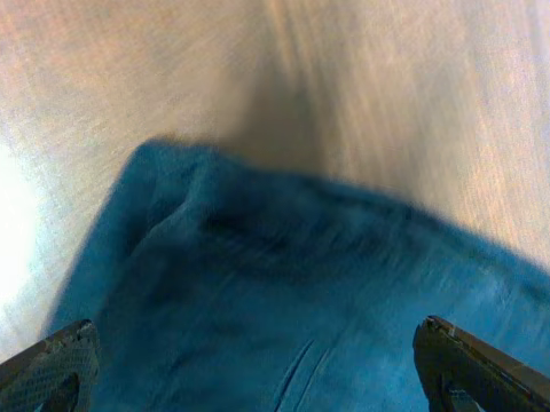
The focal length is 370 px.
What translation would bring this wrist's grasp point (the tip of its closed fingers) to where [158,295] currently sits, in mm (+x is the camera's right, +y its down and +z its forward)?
(-50, 9, 78)

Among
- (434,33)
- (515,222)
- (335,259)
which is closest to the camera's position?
(335,259)

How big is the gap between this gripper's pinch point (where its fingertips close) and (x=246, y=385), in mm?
119

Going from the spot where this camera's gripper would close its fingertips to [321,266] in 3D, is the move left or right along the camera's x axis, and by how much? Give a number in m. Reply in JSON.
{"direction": "right", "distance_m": 0.032}

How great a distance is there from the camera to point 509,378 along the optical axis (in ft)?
0.220

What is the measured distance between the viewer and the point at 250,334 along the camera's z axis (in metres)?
0.196

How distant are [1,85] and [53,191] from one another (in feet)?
0.148

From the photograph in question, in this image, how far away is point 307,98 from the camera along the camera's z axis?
0.201m

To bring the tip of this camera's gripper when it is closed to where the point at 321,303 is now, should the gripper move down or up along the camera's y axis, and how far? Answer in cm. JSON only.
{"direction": "down", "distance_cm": 2.2}

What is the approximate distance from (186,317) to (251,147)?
9.1 centimetres

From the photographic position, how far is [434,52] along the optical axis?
24.1 centimetres

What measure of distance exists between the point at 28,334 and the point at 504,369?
168 mm

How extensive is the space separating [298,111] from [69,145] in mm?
112

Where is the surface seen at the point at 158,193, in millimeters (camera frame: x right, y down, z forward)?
(-54, -6, 170)

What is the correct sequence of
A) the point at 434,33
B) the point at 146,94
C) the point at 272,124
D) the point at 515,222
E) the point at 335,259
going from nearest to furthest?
the point at 146,94
the point at 272,124
the point at 335,259
the point at 434,33
the point at 515,222

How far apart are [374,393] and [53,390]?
21.1 centimetres

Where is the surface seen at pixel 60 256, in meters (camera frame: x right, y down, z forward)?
(-0.091, 0.022, 0.153)

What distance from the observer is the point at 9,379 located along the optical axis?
0.063 metres

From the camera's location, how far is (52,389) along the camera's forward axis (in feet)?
0.249

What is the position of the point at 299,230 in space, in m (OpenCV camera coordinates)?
(0.013, 0.013, 0.205)

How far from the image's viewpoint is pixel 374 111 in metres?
0.222

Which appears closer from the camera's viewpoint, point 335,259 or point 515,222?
point 335,259

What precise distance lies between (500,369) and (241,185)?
138 millimetres

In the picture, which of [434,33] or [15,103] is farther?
[434,33]

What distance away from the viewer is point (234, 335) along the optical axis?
0.629 feet

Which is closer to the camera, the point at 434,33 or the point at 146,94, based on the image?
the point at 146,94

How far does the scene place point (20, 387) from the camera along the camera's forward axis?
65mm
